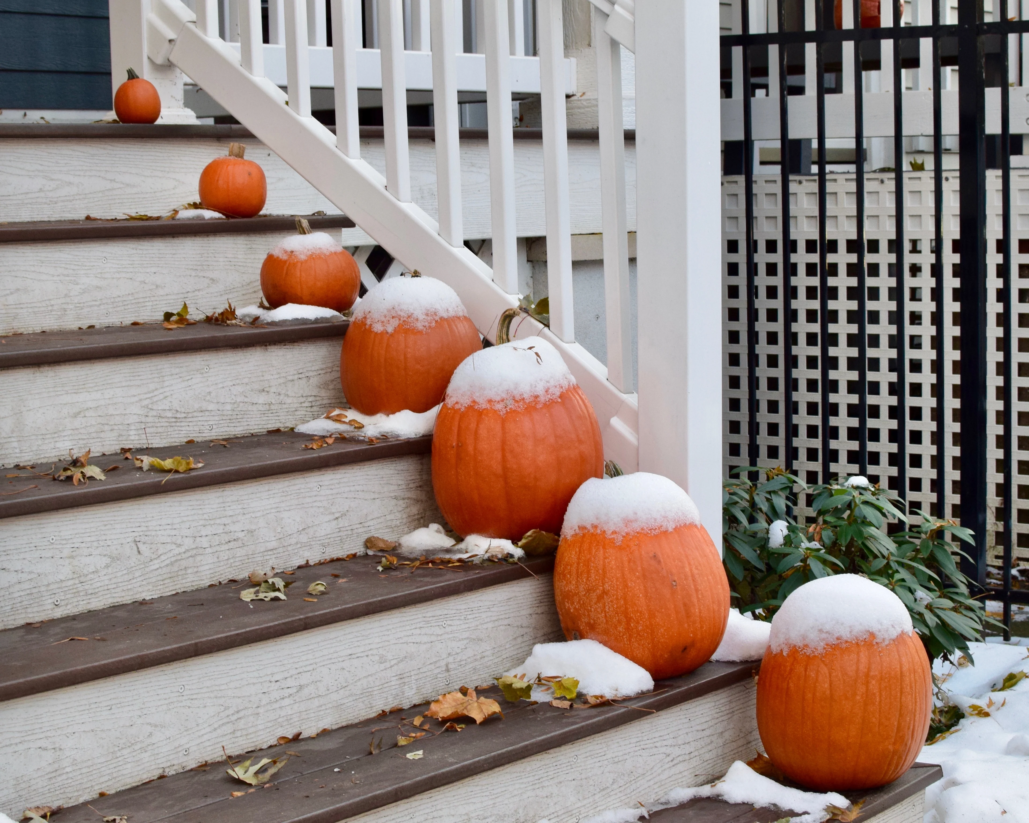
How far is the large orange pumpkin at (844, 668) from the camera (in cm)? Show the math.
Opposite edges: (844, 573), (844, 789)
Physical size ≈ 36.9 cm
Size in the image = 789 − 573 = 216 px
Focal length ≈ 1050 px
Depth = focal length × physical size ÷ size in the image = 1050 × 36.9 ÷ 216 = 179.4 cm
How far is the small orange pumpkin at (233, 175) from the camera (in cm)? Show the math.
Opposite edges: (232, 142), (233, 216)
Physical size ≈ 19.8 cm
Size in the image = √((233 − 232)² + (216 − 142)²) = 74 px
Depth = focal length × physical size ÷ size in the image = 1050 × 19.8 ÷ 74 = 280.9 cm
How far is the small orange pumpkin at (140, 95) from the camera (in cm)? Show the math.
Opposite edges: (131, 67), (131, 123)
Physical size ≈ 16.6 cm
Size in the image = 123 − 67 = 56 px
Depth = focal length × physical size ÷ size in the image = 1050 × 16.6 ÷ 56 = 311.2 cm
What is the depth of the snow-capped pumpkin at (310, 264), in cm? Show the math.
Opposite edges: (260, 271), (359, 271)
Physical size ≈ 24.5 cm
Size in the image = 359 − 260 = 99 px
Depth = focal length × physical size ÷ size in the image = 1050 × 24.5 ÷ 99 = 259.8 cm
